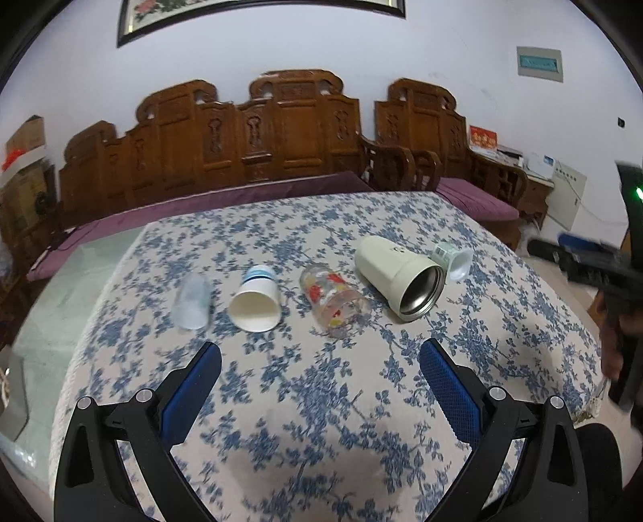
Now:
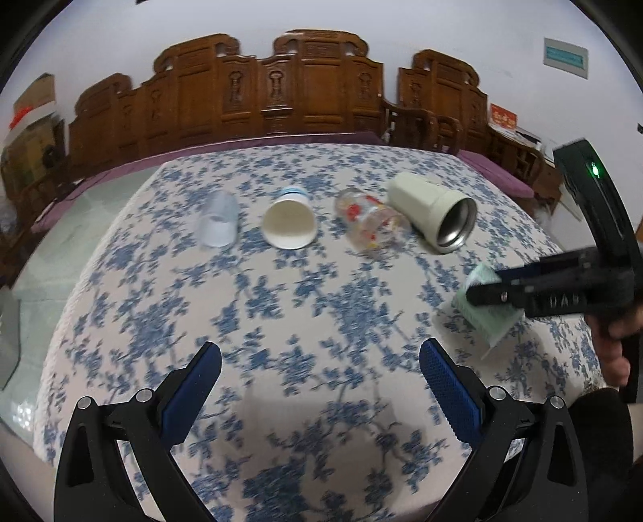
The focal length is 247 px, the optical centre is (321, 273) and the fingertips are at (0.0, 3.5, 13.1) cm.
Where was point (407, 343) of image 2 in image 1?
[364, 423]
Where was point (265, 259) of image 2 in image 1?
[236, 344]
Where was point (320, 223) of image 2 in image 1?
[288, 299]
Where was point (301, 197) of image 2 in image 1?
[264, 282]
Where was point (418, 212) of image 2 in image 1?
[382, 284]
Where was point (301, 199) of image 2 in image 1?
[263, 287]
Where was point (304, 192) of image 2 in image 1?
[269, 273]
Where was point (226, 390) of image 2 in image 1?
[207, 464]
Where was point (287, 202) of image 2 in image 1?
[249, 293]
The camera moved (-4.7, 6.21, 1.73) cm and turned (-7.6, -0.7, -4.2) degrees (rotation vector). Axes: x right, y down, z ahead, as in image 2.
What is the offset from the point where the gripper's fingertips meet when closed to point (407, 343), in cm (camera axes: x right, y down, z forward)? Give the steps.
Match in image 1: (364, 423)
Lens distortion: large, but it has little effect on this depth
With the camera's turn undone = (364, 423) rotated by (7.6, 0.7, 4.2) degrees = (355, 384)
Disparity in x = 355 - 407 = -52 px
Pixels from centre = 355 - 321 = 34 px
Depth = (focal length * move right - pixels from centre * move ahead) / disparity = (247 * (-4.7) - 34 * 1.73) / (-52) = (-1160.9 - 58.82) / (-52) = -1219.72 / (-52) = 23.5 cm
Right of the camera: about 8.7 cm
Down from the camera: about 7.2 cm
Offset = (right, down, depth) - fingertips = (8.7, 7.2, 23.5) - (0.0, 3.5, 13.1) = (8.7, 3.7, 10.4) cm
Between the fingers? no
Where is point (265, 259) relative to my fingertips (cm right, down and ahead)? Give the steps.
Match in image 1: (236, 344)
Lens distortion: too large to triangulate
Estimated depth: about 30.5 cm
Right of the camera = (x - centre x) * depth / focal length = (265 - 321) * 30.5 / 247 = -6.9 cm
Down from the camera = (y - centre y) * depth / focal length = (259 - 273) * 30.5 / 247 = -1.7 cm
Offset = (right, down, depth) - fingertips = (-6.9, -1.7, 30.5) - (0.0, 3.5, 13.1) = (-6.9, -5.2, 17.4) cm
Between the fingers? no
